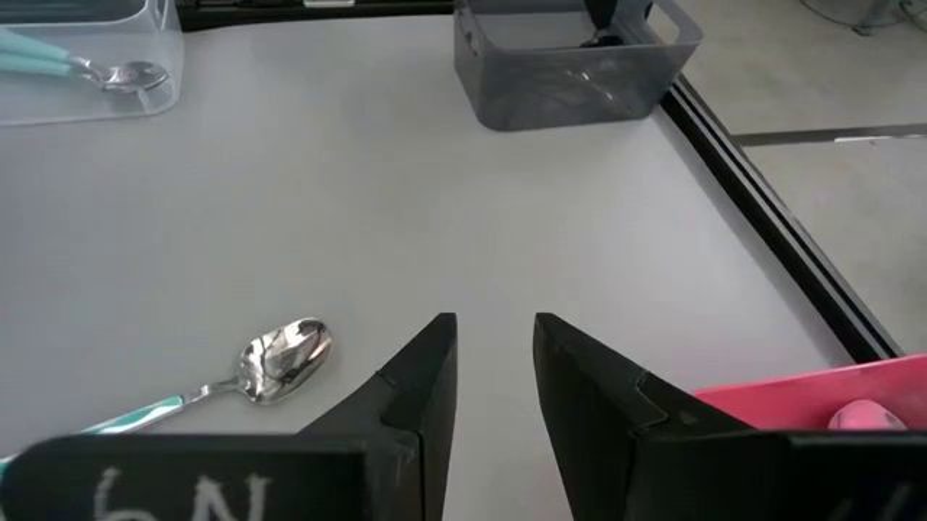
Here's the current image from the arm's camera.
Prompt: Which direction, left or right, do you sweep the spoon @ (284, 355) to get it farther from the gripper, as the camera sees it?
Response: left

Prompt: If the image's left-right axis were reversed, which side of the spoon @ (284, 355) would the teal handle @ (31, 44) be on: left or right?
Response: right

Prompt: To put the teal handle @ (31, 44) at the image centre by sliding the object itself, should it move left or right?
Response: right

